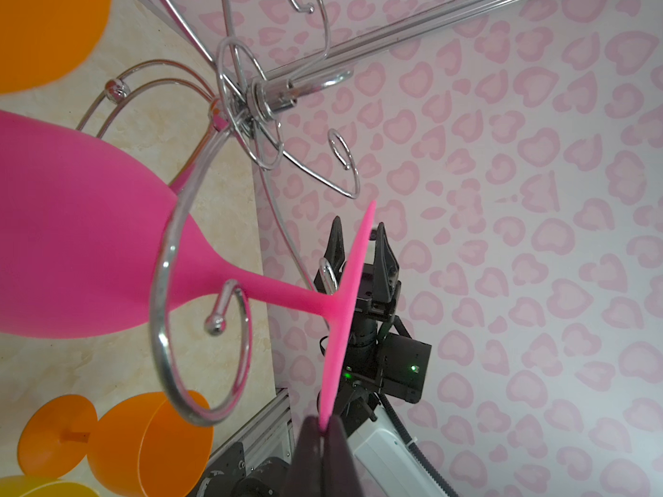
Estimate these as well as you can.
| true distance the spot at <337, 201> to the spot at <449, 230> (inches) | 10.4 |
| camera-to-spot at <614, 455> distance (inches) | 24.0 |
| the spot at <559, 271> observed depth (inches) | 25.4 |
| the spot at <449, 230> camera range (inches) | 27.8 |
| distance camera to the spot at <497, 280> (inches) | 26.6 |
